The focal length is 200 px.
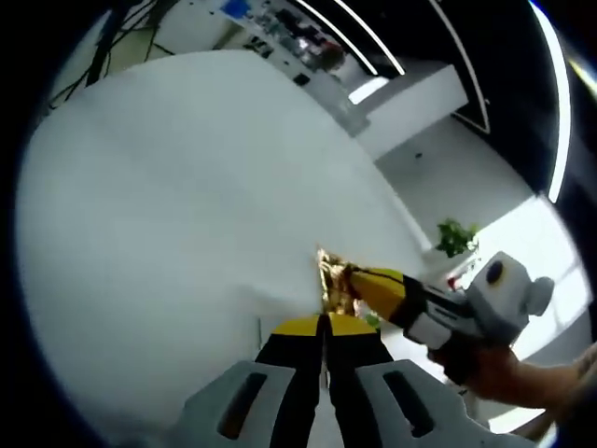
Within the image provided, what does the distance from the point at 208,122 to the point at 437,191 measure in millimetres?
2994

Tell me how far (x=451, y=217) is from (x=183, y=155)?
113.12 inches

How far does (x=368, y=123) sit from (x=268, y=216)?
113.0cm

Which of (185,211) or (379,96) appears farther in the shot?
(379,96)

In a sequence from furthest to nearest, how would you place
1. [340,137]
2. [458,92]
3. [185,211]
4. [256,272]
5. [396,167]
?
[396,167], [458,92], [340,137], [256,272], [185,211]

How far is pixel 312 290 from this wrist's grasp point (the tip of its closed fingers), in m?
0.08

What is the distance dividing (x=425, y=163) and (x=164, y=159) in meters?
3.32

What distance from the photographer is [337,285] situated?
0.515 ft

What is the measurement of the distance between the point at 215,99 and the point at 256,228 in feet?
0.75

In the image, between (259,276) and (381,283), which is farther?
(259,276)

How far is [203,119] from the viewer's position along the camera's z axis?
0.19 meters

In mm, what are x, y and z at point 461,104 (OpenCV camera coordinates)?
(2108, -1844, 1868)

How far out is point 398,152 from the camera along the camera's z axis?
3079mm

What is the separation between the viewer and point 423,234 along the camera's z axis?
1.47 m

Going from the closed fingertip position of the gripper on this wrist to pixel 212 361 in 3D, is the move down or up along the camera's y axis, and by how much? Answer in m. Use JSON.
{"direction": "down", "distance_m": 0.035}

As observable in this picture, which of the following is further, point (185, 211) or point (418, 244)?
point (418, 244)

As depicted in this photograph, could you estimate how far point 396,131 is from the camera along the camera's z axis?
2.40 meters

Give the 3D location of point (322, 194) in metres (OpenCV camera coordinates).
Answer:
(0.008, -0.061, 0.338)

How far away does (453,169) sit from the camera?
2357 millimetres

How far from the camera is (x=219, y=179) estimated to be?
17.6 centimetres

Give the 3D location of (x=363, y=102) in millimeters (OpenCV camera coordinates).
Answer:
(676, -1879, 2420)

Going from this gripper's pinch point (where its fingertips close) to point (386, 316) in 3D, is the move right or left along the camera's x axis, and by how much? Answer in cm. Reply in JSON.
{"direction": "right", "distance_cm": 5.7}

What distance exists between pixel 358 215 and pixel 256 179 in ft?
0.87

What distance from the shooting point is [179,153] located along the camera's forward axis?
0.15 meters

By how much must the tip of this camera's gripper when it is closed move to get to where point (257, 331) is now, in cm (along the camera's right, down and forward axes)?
(-4.3, 2.8, 0.9)

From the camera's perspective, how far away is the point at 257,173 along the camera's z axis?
0.23 m

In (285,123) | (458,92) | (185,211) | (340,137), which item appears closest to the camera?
(185,211)
